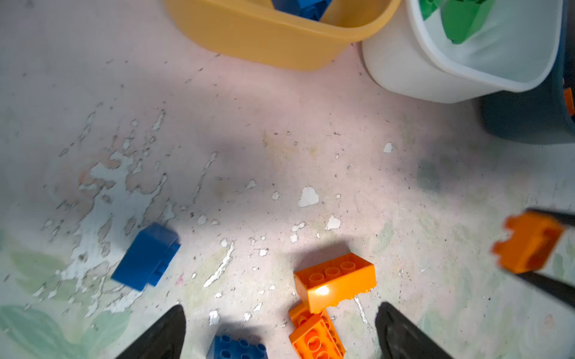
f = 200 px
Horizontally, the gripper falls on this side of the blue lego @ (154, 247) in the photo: right
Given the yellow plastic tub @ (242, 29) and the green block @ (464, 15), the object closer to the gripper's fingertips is the yellow plastic tub.
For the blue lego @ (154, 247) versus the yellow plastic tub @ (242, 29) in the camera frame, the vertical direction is down.
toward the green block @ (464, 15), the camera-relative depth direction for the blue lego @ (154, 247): farther
